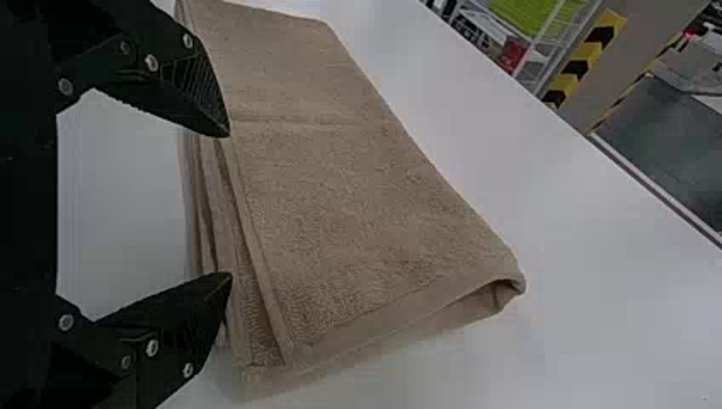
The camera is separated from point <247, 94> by 0.32m.
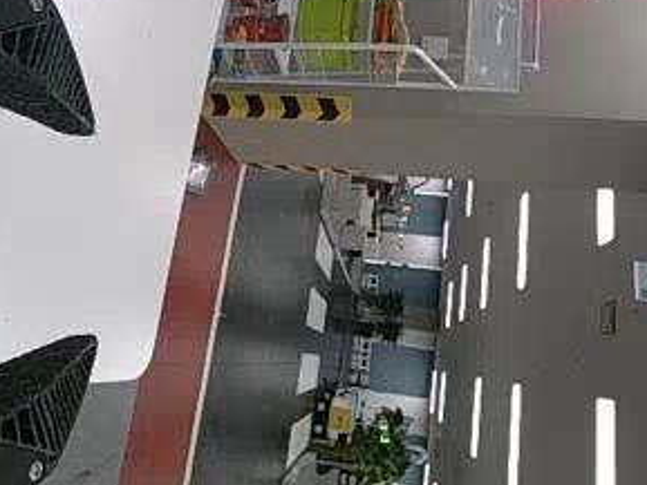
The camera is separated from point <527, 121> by 2.31m.
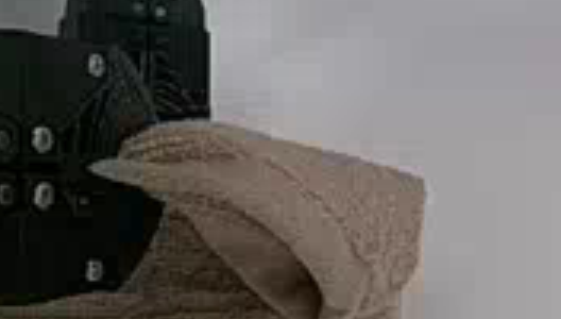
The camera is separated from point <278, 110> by 0.34m.
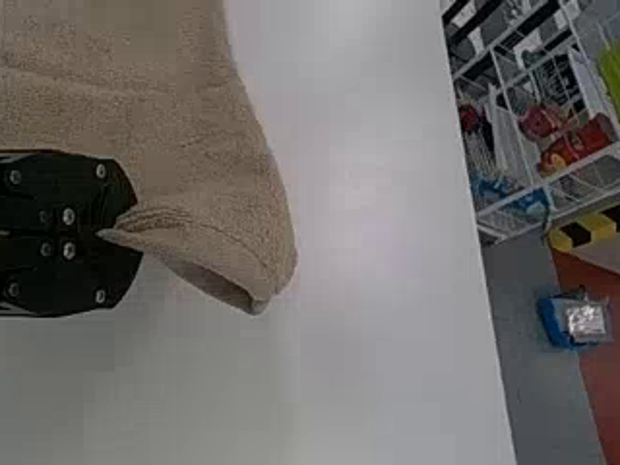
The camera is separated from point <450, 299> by 0.39m.
